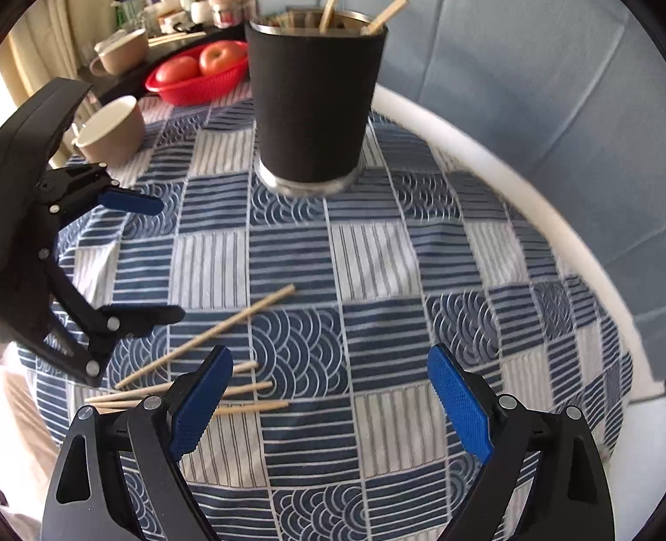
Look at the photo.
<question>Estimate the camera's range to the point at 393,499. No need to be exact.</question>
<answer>Close to 16 cm.</answer>
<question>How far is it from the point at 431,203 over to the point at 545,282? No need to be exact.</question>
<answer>Around 17 cm.</answer>
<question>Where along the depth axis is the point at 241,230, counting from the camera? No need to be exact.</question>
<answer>Roughly 24 cm.</answer>
